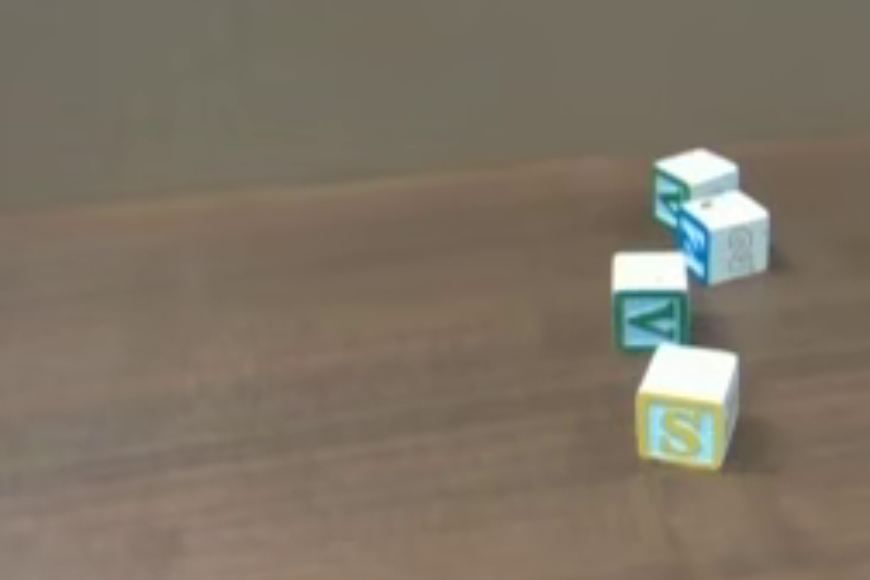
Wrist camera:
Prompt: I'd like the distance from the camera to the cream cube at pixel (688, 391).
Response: Roughly 38.0 centimeters

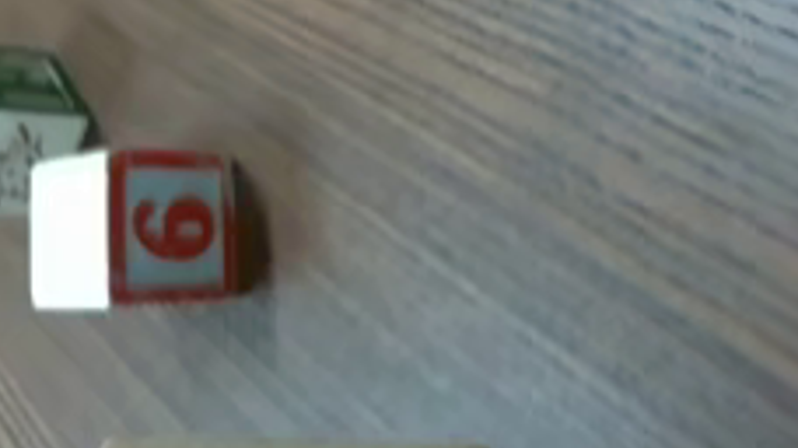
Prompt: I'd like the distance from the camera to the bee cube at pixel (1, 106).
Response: Roughly 25.7 centimeters

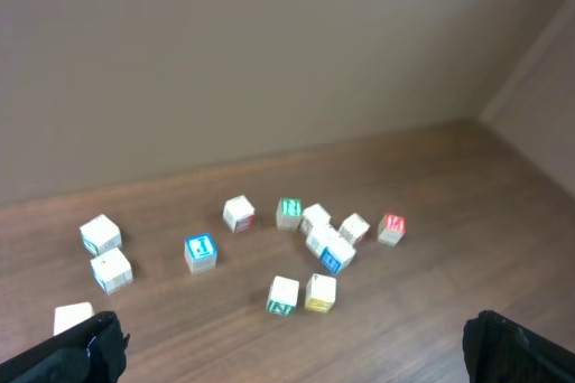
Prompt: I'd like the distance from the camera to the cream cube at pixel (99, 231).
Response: Roughly 40.9 centimeters

